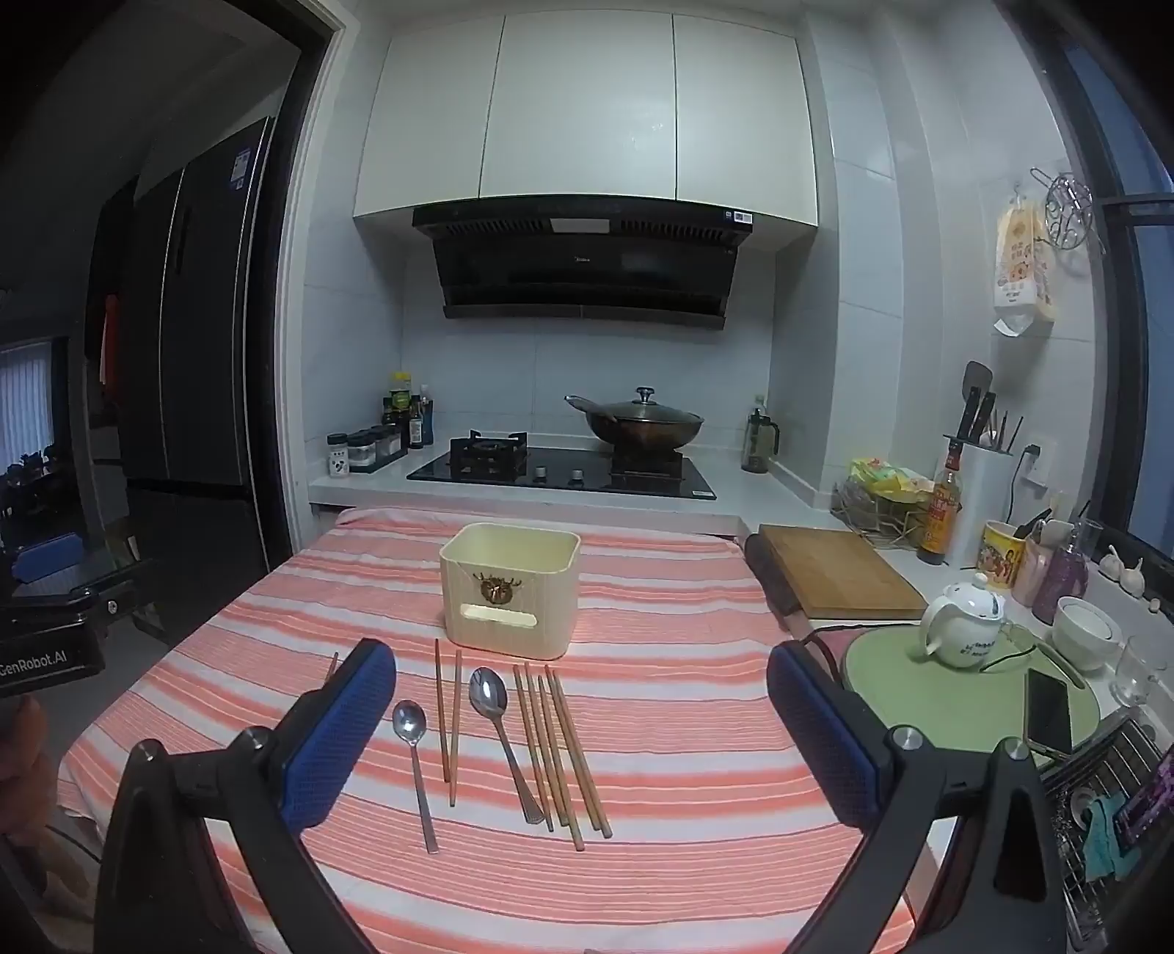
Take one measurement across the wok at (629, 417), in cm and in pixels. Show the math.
Real size: about 29.5 cm
Edge pixels: (585, 414), (700, 424)
Size in the image = sqrt((700 - 585)^2 + (424 - 414)^2) = 115 px
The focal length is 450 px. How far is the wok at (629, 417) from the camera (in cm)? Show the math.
Distance = focal length * real size / size in the image = 450 * 29.5 / 115 = 115.4 cm
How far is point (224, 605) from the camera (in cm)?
106.7
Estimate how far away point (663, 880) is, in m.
0.254
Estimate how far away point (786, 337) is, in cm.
118.6
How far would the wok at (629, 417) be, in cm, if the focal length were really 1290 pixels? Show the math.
Distance = focal length * real size / size in the image = 1290 * 29.5 / 115 = 330.9 cm
